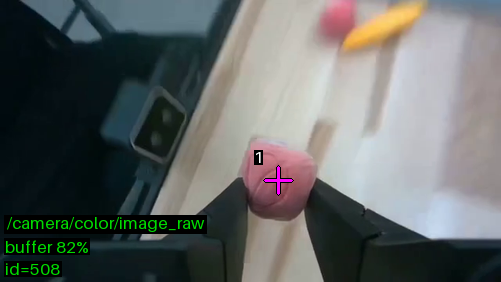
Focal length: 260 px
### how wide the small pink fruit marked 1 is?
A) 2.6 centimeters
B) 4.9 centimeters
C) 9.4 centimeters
A

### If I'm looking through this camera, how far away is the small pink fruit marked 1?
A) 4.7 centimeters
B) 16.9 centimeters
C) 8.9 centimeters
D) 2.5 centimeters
C

